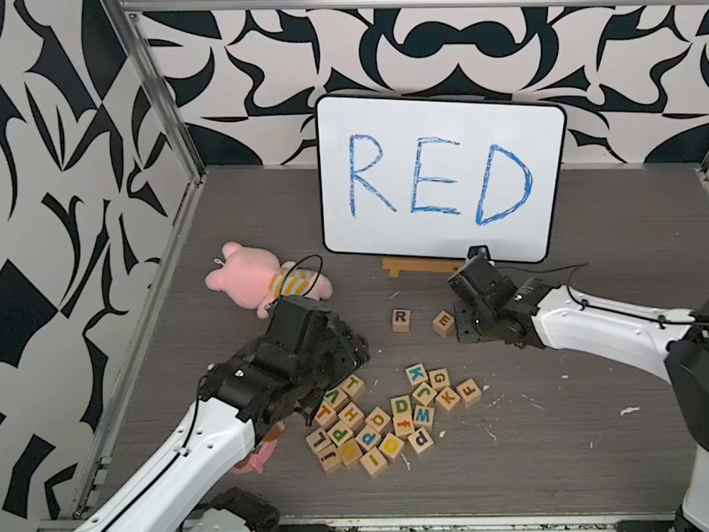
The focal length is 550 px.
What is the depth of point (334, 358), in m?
0.732
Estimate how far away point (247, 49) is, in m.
1.039
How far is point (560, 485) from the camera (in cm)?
82.0
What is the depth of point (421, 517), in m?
0.787
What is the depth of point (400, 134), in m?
0.920
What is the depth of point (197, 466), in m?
0.491
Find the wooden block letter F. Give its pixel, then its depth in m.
(469, 390), 0.878 m
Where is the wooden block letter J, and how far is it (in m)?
(423, 394), 0.876 m
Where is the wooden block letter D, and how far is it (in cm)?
(402, 407), 86.1 cm
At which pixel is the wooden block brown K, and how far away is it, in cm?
(448, 397), 86.8 cm
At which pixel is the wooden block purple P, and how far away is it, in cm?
(420, 440), 83.0 cm
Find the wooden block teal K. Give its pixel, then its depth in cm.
(416, 373), 89.5 cm
